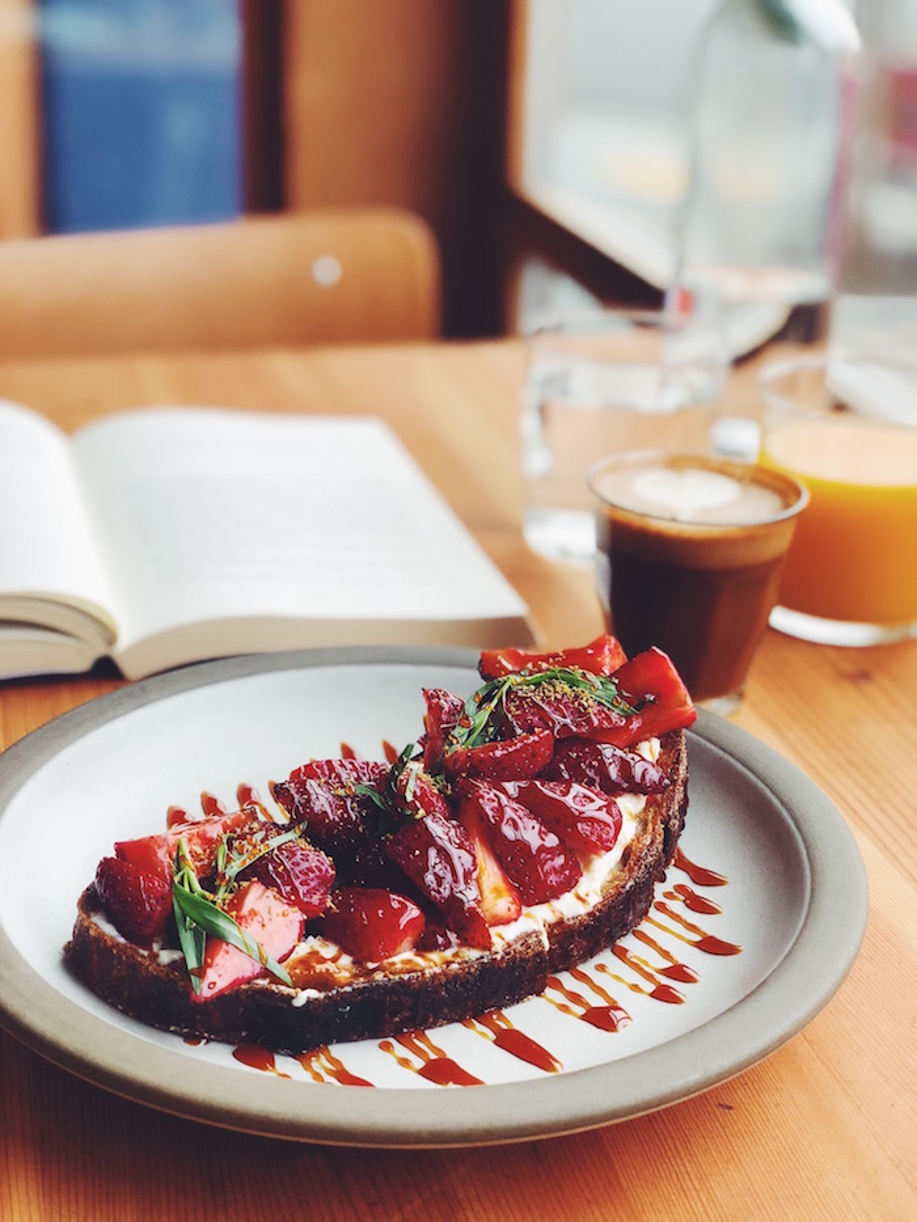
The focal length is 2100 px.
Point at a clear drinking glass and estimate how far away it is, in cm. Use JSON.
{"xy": [692, 559], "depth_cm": 65.9}
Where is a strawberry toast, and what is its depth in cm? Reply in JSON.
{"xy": [405, 867], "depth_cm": 51.9}
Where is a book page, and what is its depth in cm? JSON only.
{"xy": [274, 523], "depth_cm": 78.3}
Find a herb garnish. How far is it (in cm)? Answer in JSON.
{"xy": [499, 688], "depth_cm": 57.2}
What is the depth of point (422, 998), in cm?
51.4
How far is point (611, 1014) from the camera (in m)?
0.53
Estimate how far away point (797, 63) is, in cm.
94.2
